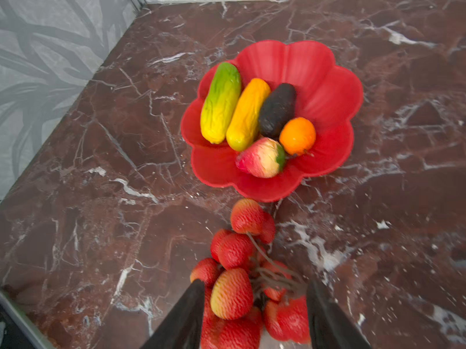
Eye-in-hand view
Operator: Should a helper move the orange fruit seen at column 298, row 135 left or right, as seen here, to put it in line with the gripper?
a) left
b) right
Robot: a
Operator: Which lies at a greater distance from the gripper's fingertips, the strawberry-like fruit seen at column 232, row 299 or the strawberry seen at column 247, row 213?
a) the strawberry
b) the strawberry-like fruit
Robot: a
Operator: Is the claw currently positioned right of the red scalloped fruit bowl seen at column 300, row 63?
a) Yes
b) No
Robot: b
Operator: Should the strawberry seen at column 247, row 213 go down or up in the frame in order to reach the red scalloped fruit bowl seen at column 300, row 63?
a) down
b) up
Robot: b
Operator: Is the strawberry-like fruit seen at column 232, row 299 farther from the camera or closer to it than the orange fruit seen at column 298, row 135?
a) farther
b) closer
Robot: b
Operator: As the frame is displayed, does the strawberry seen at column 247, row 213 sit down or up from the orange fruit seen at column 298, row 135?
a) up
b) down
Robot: b
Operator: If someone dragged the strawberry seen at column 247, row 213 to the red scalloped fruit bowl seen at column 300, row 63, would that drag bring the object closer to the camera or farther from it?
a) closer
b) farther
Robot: b
